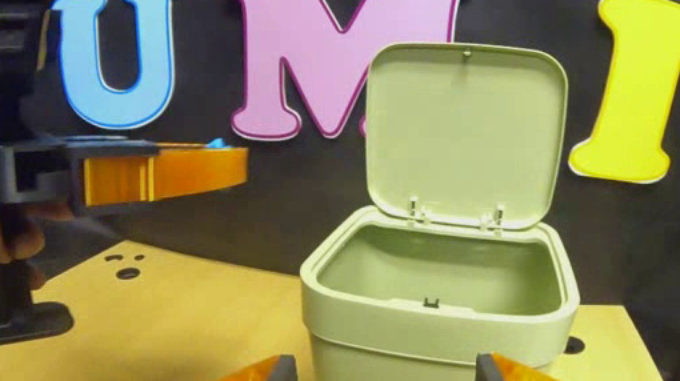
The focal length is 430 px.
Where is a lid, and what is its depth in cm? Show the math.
Location: (467, 100)
Endpoints: (366, 126), (562, 142)
Apparent span = sqrt((562 - 366)**2 + (142 - 126)**2) = 197 px
True span ~ 19.0 cm
Depth = focal length * true span / apparent span = 430 * 19.0 / 197 = 41.5 cm
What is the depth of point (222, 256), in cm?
80.6
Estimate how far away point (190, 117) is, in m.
0.630
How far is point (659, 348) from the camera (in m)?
0.658
